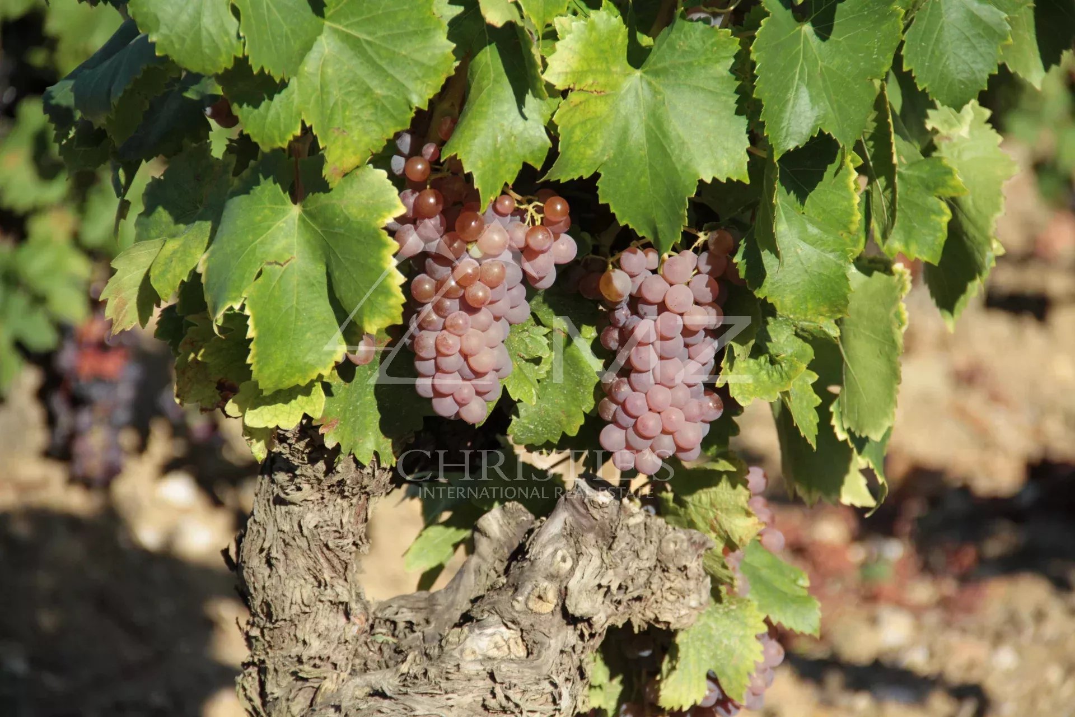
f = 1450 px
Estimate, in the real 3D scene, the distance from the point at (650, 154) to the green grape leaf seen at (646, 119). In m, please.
0.021 meters.
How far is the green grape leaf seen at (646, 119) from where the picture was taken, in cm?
79.8 centimeters.
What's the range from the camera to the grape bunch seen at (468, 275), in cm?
82.1 centimeters.
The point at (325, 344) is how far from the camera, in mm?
807 millimeters.
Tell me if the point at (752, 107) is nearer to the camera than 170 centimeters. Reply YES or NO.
YES.
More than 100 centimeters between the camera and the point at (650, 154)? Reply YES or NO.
NO.
